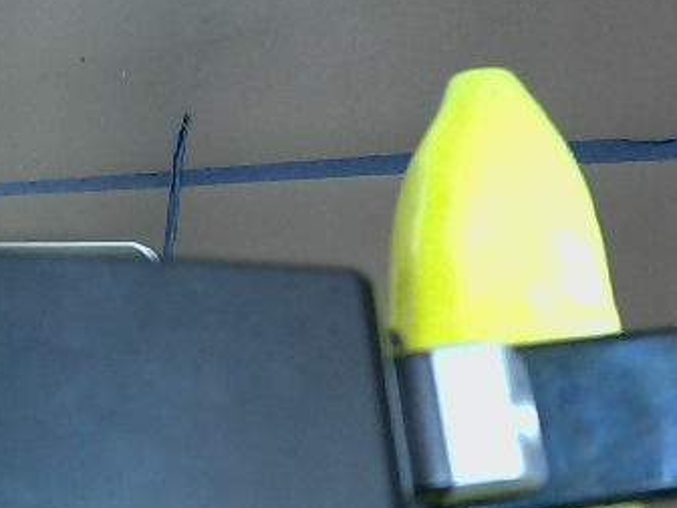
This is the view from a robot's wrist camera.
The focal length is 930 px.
From the camera's viewpoint, the farther of the spot at <279, 255> and the spot at <484, 37> is the spot at <279, 255>.
The spot at <178, 140> is at a depth of 22.4 inches.
The image puts the spot at <587, 500> at a depth of 4.2 inches.
The z-distance from the camera to the spot at <623, 37> is 14.8 inches.
The spot at <178, 140> lies at a distance from the spot at <587, 500> of about 19.2 inches.
Comparing the spot at <168, 172> with the spot at <182, 269>, the object at greater depth is the spot at <168, 172>.
In the real scene, the spot at <168, 172> and the spot at <182, 269> are separated by 19.5 inches, point to point.
The vector from the spot at <279, 255> to the spot at <484, 37> has a length of 6.1 inches.
